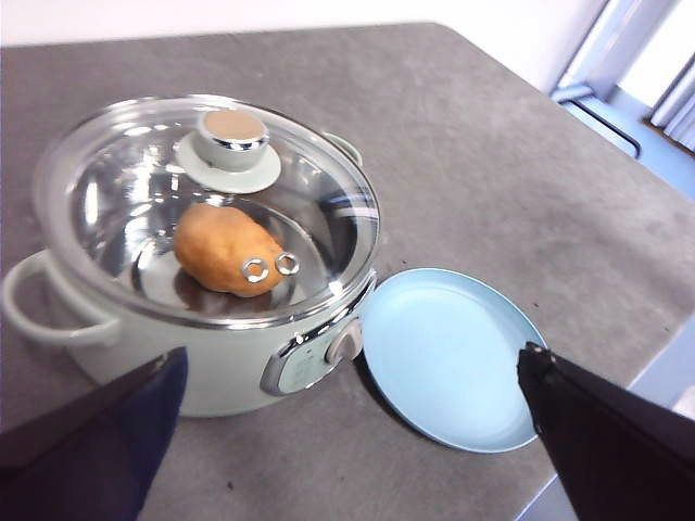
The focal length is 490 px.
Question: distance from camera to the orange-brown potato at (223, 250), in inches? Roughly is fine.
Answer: 15 inches

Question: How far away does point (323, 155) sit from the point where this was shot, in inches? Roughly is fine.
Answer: 17 inches

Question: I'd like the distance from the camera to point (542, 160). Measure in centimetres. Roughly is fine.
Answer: 83 centimetres

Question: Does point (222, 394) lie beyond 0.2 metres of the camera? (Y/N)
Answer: Y

